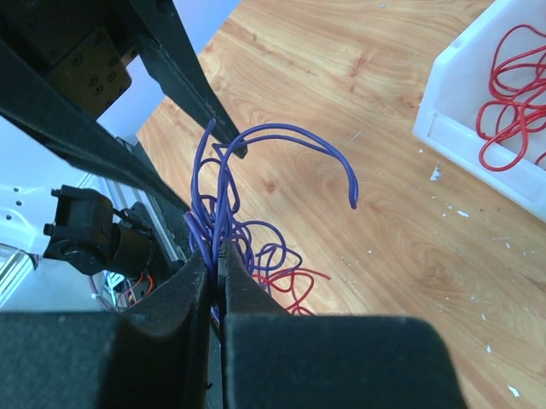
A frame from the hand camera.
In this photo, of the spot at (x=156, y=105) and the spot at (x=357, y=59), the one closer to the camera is the spot at (x=357, y=59).
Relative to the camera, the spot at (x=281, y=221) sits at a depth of 403 mm.
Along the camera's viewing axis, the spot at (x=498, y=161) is 267 mm out.
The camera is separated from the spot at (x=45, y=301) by 628 mm.
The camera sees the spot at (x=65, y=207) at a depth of 387 mm.
